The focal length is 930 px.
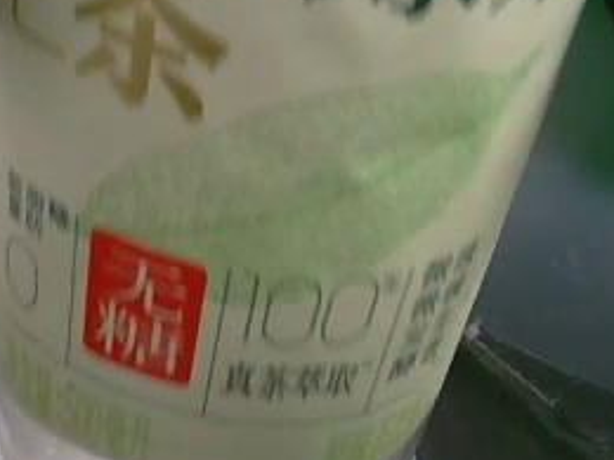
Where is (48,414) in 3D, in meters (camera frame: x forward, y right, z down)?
(0.103, -0.029, 0.021)

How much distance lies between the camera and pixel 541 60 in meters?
0.086

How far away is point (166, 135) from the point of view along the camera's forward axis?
0.260 feet

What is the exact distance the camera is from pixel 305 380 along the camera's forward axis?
9.7 centimetres

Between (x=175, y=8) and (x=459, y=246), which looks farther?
(x=459, y=246)

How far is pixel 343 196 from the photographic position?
0.084m

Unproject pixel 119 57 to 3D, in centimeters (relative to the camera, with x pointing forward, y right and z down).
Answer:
(7.6, -1.6, -1.4)

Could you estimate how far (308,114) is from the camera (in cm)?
7.8

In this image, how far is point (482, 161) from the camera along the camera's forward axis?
0.289ft

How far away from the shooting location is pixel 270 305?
0.090 m

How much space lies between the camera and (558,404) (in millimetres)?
107

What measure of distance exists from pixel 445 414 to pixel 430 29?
6.6 cm

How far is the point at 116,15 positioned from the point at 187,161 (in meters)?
0.014

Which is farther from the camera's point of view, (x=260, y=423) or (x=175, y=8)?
(x=260, y=423)

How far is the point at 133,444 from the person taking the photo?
101 mm

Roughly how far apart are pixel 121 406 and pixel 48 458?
0.016 m

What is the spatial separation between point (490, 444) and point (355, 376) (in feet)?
0.082

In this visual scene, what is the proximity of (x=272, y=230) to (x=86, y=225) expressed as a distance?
1.8 cm

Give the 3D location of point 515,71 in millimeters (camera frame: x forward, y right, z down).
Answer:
(84, 18, -14)

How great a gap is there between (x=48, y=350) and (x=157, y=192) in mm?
26
